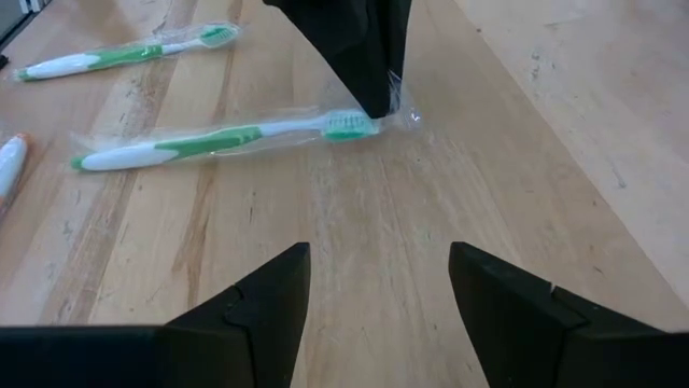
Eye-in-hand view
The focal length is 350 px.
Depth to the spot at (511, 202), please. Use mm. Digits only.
162
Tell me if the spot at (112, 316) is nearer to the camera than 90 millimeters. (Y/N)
N.
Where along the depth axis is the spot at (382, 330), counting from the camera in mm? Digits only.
132
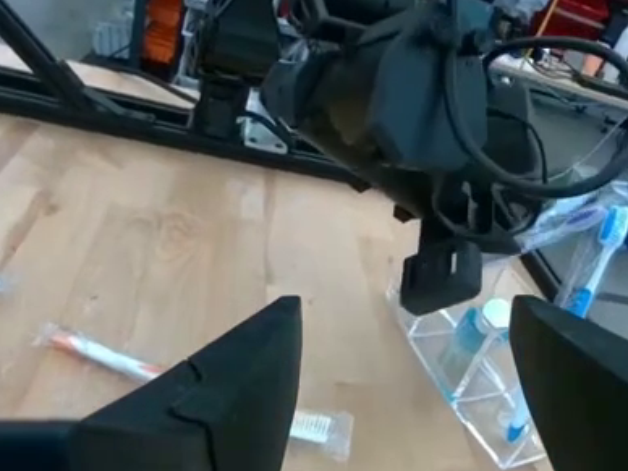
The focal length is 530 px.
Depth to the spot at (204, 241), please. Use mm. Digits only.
470
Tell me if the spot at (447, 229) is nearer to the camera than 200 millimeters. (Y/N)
N.
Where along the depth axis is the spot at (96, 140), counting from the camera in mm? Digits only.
565
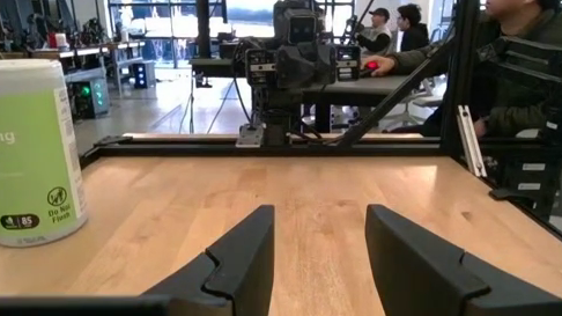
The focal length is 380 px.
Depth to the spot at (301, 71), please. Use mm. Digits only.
538
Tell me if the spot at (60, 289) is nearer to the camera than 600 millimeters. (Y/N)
Y.
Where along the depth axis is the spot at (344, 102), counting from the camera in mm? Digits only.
1204
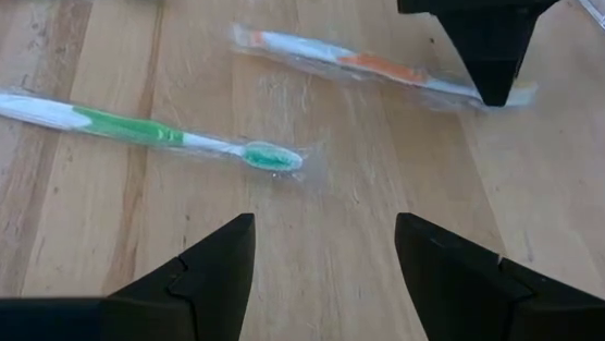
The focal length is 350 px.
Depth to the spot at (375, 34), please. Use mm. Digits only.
249
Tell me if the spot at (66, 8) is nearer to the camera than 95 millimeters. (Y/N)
N.
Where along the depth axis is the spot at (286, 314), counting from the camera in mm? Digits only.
160
